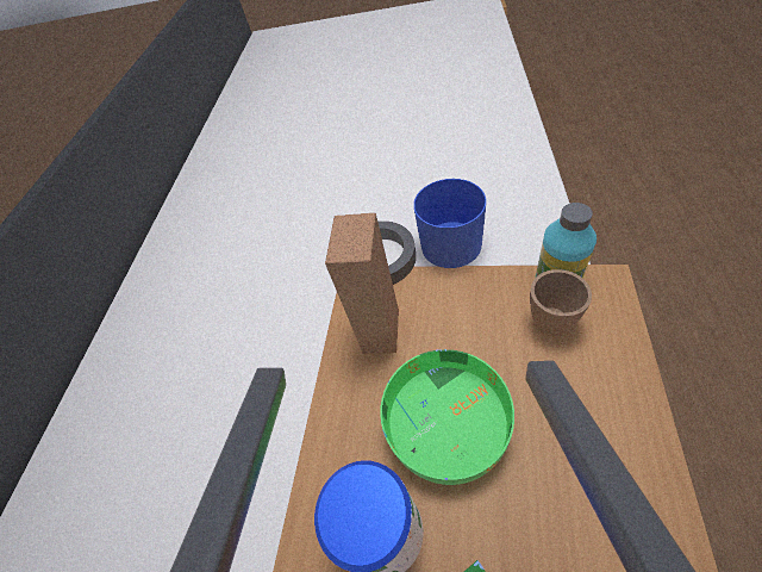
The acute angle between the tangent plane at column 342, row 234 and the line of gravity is 90 deg.
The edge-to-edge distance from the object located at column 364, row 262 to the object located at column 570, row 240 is 17.9 centimeters.
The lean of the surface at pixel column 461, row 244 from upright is 3 deg.
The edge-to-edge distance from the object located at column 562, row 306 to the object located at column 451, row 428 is 8.0 centimeters.
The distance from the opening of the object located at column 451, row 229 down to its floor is 7.7 centimeters.
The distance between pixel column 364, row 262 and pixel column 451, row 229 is 17.4 centimeters.
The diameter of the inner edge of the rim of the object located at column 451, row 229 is 8.8 centimeters.
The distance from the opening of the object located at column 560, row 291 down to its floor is 5.7 centimeters.
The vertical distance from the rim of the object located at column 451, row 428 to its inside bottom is 3.5 centimeters.
